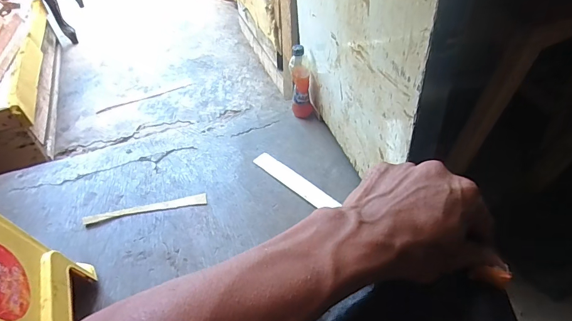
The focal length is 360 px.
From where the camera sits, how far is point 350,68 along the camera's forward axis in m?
0.74

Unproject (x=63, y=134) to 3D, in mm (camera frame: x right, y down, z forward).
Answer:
(-789, -92, 1278)

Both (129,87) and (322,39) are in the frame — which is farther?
(129,87)

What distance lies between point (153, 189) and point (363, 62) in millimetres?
605

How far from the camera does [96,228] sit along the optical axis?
0.85 meters

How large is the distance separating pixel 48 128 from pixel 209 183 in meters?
0.71

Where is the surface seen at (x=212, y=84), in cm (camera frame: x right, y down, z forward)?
(-29.2, -30.5, 144.2)

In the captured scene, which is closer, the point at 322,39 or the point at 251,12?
the point at 322,39

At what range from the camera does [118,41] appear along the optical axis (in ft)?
5.60

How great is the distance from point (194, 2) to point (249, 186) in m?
1.51

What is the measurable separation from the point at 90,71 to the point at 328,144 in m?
1.15

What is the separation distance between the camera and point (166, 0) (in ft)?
6.80

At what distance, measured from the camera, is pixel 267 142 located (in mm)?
1022

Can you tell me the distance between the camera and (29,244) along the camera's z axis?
0.60 m

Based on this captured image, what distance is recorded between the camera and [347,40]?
0.71 meters

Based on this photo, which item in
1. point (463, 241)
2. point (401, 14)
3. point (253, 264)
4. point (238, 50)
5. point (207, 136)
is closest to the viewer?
point (253, 264)

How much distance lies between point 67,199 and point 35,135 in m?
0.32

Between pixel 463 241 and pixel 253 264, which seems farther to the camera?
pixel 463 241

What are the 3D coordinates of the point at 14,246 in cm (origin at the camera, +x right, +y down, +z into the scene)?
(-42.4, 13.5, 56.3)

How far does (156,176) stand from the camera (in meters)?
0.95

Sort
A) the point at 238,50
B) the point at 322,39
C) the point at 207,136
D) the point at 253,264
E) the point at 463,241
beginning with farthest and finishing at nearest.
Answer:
the point at 238,50 > the point at 207,136 > the point at 322,39 > the point at 463,241 > the point at 253,264

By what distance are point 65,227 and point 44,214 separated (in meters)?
0.07

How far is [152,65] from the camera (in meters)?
1.56
